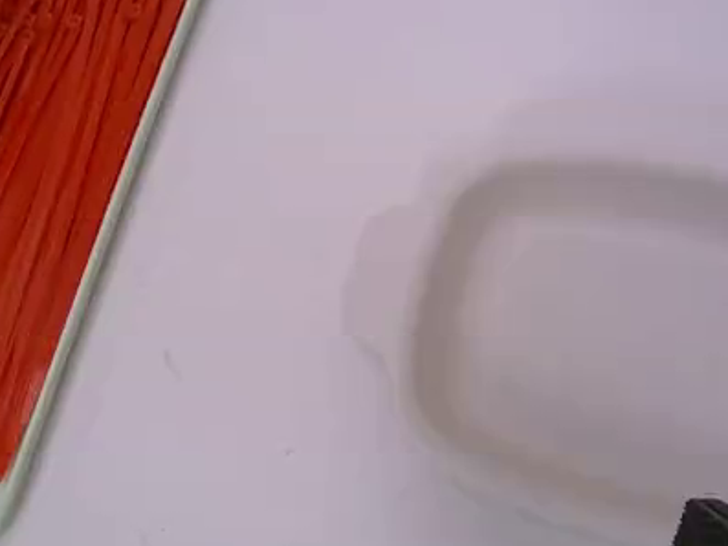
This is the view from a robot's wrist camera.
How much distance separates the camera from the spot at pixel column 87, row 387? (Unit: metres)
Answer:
0.345
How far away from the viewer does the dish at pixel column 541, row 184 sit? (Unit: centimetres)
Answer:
30.9
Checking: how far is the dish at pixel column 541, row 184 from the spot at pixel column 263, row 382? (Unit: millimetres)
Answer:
152
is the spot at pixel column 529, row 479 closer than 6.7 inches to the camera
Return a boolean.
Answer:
false
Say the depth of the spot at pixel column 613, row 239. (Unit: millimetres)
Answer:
318
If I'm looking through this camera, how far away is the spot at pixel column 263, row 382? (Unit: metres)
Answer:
0.331
